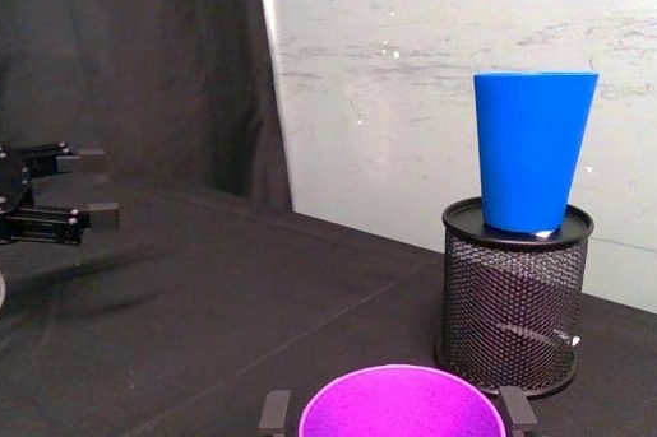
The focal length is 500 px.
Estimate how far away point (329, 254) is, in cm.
50.7
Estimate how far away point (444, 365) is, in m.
0.317
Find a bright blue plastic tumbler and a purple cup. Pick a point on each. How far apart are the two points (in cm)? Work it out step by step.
Bright blue plastic tumbler: at (532, 115), depth ≈ 24.4 cm
Purple cup: at (397, 435), depth ≈ 16.7 cm
Difference across the image ≈ 14.6 cm
Depth difference = 24.4 − 16.7 = 7.7 cm
Total distance = √(difference across the image² + depth difference²) = √(14.6² + 7.7²) = 16.5 cm
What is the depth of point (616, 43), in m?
0.575
